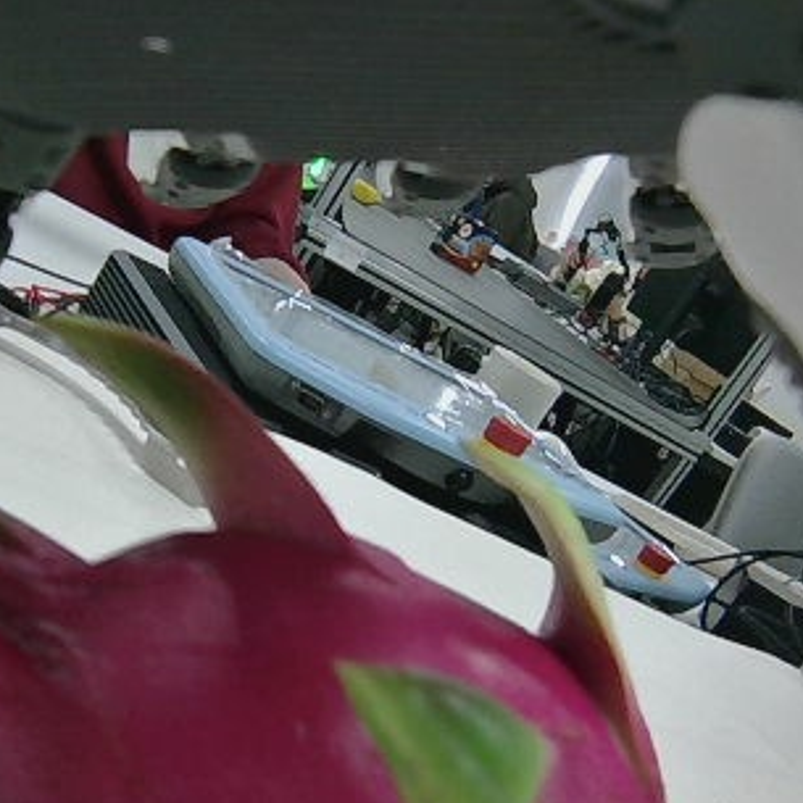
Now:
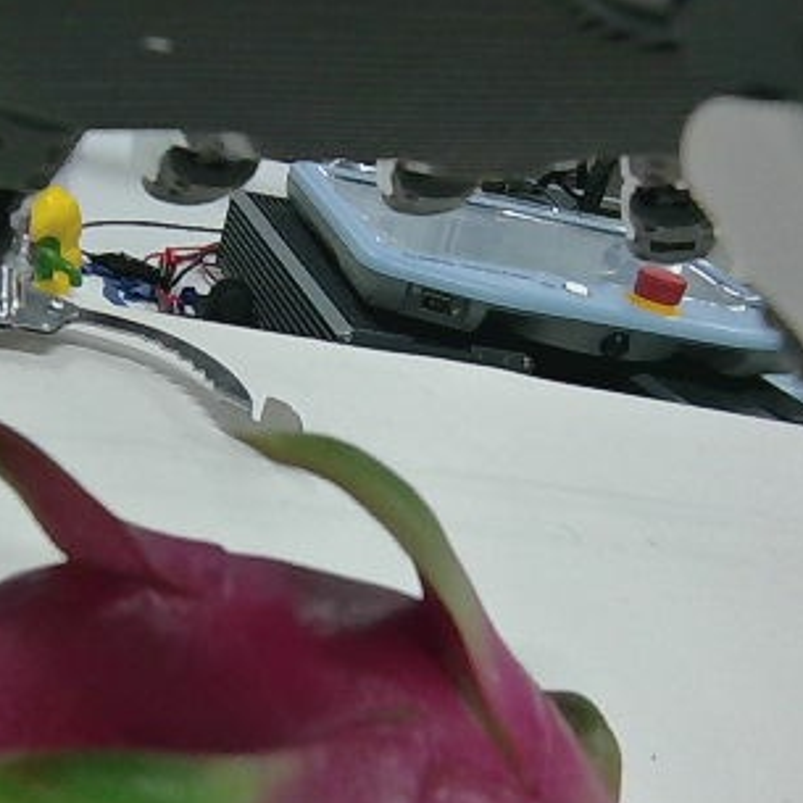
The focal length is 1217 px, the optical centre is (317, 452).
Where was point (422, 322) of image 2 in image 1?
[293, 416]
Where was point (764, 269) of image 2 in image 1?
on the gripper
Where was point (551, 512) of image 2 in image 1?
hidden
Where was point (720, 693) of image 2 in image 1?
out of view
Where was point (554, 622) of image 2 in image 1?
hidden
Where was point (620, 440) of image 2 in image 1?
[476, 567]
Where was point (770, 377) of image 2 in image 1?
hidden
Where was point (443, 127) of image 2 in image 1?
on the gripper
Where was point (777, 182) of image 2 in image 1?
on the gripper
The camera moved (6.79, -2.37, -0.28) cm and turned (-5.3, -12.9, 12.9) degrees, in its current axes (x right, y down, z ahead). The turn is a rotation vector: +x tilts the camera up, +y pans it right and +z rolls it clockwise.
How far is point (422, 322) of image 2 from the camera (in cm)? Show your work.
In image 1: (293, 416)
Lens distortion: small
Corrected for the turn = (293, 416) rotated by (5.3, 12.9, -12.9) degrees = (549, 276)
Disparity in x = 549 − 422 = 127 px
Pixels from centre = 549 − 317 = 232 px
Depth = (focal length × move right − pixels from centre × move ahead) / disparity = (1217 × 6.79 − 232 × (-0.28)) / 127 = (8263.43 − (-64.96)) / 127 = 8328.39 / 127 = 65.6 cm
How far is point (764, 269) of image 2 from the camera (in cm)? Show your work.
In image 1: it moves with the camera, so can't triangulate
Estimated depth ≈ 8.0 cm
